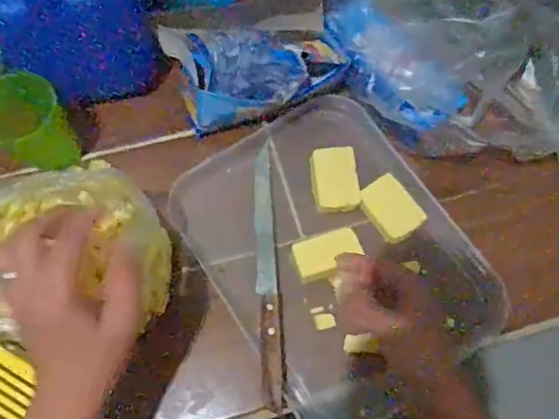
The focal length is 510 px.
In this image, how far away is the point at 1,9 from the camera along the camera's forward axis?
458 mm

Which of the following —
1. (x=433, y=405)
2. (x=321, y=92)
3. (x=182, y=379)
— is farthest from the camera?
(x=321, y=92)

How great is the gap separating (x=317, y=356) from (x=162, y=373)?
0.15m

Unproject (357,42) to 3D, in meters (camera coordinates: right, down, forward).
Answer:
(0.082, -0.177, 0.540)

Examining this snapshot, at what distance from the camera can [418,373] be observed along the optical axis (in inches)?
17.75

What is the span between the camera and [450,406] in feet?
1.39

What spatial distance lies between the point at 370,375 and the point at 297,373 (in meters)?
0.07

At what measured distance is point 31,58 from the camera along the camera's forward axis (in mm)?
498

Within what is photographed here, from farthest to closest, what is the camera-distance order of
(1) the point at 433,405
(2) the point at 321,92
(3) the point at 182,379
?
(2) the point at 321,92, (3) the point at 182,379, (1) the point at 433,405

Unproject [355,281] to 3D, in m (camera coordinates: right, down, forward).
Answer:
(0.067, 0.064, 0.448)

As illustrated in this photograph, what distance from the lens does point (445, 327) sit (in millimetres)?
478

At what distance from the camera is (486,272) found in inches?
19.72

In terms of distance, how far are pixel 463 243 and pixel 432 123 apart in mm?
128

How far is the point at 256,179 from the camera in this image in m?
0.54

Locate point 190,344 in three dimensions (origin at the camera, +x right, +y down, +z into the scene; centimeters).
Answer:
(-8.6, 13.0, 48.9)

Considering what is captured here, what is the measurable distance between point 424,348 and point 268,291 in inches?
6.10

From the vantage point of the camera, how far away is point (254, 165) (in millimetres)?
541

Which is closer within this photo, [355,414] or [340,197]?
[355,414]

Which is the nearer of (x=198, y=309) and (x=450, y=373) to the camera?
(x=450, y=373)

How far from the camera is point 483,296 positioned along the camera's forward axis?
48.9 centimetres

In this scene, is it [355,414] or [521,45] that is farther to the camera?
[521,45]

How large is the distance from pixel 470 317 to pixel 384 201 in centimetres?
14.2

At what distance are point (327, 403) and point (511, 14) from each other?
1.488 ft
